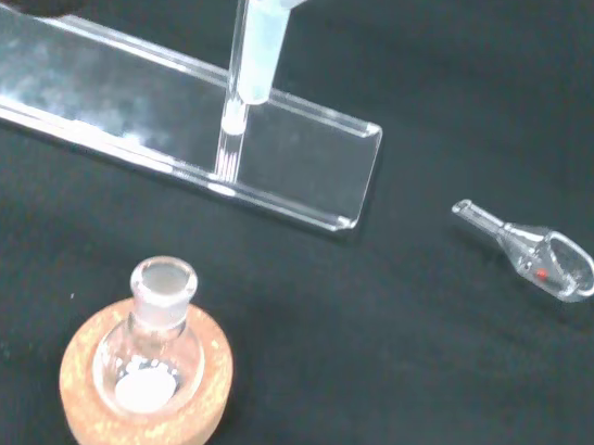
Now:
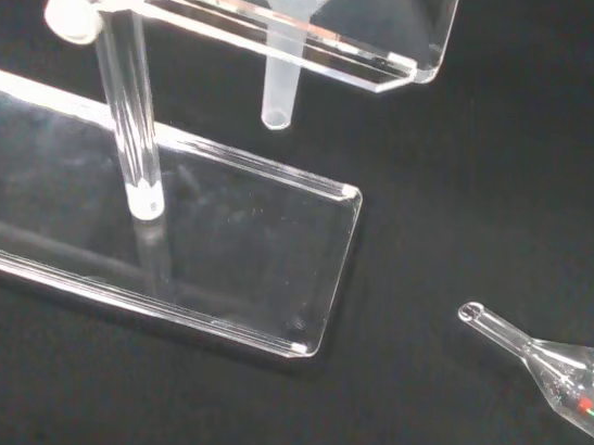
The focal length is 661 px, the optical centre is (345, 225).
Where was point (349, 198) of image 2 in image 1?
[372, 133]
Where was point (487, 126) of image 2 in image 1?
[468, 96]
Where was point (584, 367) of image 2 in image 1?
[541, 239]
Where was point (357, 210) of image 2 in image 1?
[379, 140]
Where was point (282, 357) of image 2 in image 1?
[330, 230]
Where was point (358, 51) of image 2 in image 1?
out of view
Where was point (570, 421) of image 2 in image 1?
[533, 282]
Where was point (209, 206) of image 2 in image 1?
[273, 131]
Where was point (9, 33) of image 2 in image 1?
[124, 10]
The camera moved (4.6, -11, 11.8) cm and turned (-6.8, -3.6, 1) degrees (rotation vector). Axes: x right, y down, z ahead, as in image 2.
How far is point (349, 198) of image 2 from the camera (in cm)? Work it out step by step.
Same point in image 1: (372, 133)
Lens distortion: small
Corrected for the turn = (372, 133) rotated by (6.8, 3.6, -1) degrees = (413, 50)
Disparity in y = 50 - 198 = -148 px
Pixels from centre = 50 - 225 = -175 px
Depth = (focal length × move down - pixels from centre × move ahead) / disparity = (661 × (-11) - (-175) × 11.8) / (-148) = (-7271 - (-2065)) / (-148) = -5206 / (-148) = 35.2 cm
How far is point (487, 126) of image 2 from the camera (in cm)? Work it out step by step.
Same point in image 1: (468, 96)
Lens distortion: small
Corrected for the turn = (468, 96) rotated by (6.8, 3.6, -1) degrees = (513, 7)
Disparity in y = 7 - 126 = -119 px
Pixels from centre = 7 - 225 = -218 px
Depth = (focal length × move down - pixels from centre × move ahead) / disparity = (661 × (-11) - (-218) × 11.8) / (-119) = (-7271 - (-2572.4)) / (-119) = -4698.6 / (-119) = 39.5 cm
